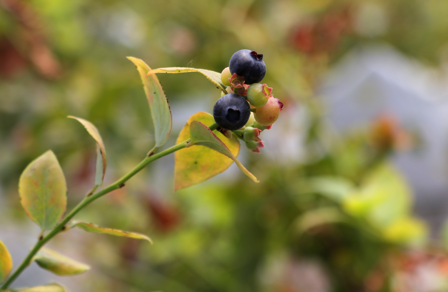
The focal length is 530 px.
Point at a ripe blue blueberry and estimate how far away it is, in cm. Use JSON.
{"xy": [231, 112], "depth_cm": 16.9}
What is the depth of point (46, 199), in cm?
20.1
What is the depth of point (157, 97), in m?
0.196
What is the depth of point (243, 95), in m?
0.175
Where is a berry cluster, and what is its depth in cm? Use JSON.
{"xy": [244, 96], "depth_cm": 17.5}
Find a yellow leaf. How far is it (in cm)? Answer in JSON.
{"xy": [44, 190], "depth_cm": 20.1}
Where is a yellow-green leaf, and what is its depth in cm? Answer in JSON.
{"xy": [155, 102], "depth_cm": 19.6}
